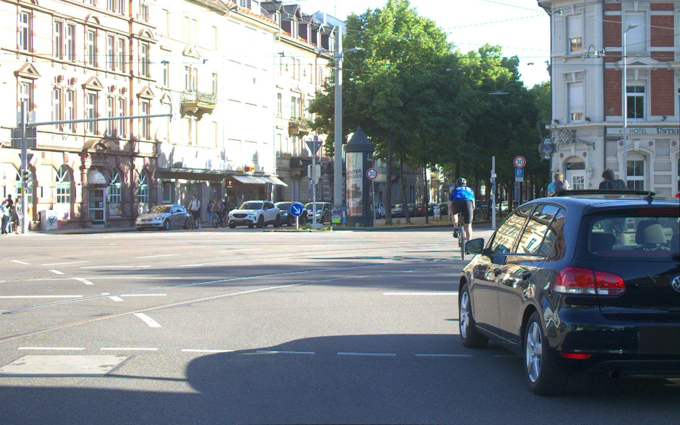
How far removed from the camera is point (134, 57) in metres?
72.9

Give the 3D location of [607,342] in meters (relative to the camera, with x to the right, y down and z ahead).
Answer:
(1.78, 0.88, 7.98)

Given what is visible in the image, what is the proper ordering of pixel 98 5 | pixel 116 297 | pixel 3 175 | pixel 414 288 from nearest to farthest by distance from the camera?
1. pixel 116 297
2. pixel 414 288
3. pixel 3 175
4. pixel 98 5

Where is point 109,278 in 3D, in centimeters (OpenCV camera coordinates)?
(-366, 112, 1948)

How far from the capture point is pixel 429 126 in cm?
6847

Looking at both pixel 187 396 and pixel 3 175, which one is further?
pixel 3 175

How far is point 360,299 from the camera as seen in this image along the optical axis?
16.0 m

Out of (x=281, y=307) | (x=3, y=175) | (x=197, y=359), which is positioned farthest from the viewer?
(x=3, y=175)

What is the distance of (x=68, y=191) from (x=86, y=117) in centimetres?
452

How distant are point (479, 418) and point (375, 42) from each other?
205ft

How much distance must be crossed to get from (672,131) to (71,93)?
31461 mm

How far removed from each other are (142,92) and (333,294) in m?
58.5

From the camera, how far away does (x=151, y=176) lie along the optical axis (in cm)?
7485

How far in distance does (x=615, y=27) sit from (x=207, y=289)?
144ft

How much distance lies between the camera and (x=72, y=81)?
65359mm

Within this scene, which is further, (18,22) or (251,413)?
(18,22)

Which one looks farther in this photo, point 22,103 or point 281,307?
point 22,103

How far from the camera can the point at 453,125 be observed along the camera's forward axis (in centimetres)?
6967

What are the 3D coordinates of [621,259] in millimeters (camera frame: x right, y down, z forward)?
(1984, 352, 8490)

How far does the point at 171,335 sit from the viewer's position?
11.9 m

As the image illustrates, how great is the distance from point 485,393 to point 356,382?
3.31ft

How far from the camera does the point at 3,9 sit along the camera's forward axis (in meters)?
58.8

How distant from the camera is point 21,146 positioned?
60114mm
